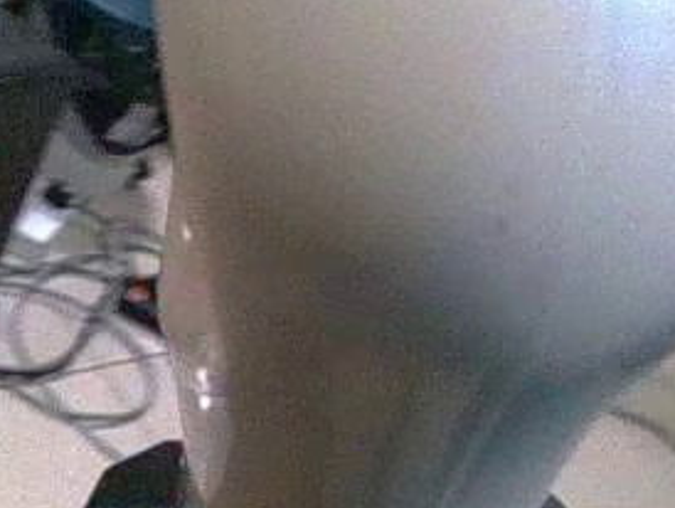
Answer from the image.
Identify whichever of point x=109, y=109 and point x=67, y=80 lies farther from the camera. Point x=109, y=109.
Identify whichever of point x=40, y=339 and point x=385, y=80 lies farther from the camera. Point x=40, y=339.
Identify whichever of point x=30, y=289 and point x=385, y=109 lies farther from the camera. Point x=30, y=289.
